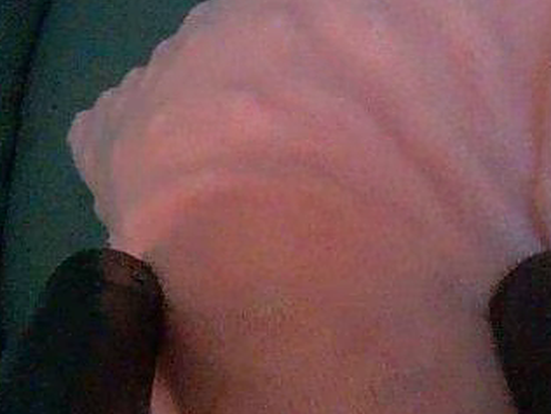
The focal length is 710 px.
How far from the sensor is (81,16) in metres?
0.339

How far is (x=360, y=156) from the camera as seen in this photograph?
109mm

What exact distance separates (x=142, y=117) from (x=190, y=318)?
0.057 meters

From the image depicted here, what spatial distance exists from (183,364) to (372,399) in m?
0.029

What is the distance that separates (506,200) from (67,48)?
266 millimetres

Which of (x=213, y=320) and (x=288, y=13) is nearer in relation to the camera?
(x=213, y=320)

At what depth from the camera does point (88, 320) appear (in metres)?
0.082

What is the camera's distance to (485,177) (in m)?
0.104

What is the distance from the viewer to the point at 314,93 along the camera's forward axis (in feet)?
0.388

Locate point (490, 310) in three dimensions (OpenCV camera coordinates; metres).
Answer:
(0.029, 0.014, 0.094)

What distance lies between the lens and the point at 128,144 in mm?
145

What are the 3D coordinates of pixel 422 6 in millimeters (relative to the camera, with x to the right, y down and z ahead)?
(25, -34, 121)

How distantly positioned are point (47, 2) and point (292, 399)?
33.1 cm

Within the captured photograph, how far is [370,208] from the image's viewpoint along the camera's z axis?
10.4cm

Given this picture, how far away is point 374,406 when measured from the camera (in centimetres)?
8.5

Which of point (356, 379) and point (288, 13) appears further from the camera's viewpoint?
point (288, 13)

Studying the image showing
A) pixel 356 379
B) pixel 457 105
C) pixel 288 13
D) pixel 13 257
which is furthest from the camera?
pixel 13 257

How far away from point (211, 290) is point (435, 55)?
0.172 ft

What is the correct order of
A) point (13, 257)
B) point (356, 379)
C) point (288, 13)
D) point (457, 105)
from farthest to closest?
point (13, 257) > point (288, 13) > point (457, 105) > point (356, 379)

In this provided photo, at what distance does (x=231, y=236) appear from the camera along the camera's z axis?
0.347ft

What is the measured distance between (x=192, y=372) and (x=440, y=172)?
4.7 centimetres

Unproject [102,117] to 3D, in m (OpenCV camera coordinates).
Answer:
(-0.046, -0.023, 0.192)

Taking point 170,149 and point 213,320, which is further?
point 170,149
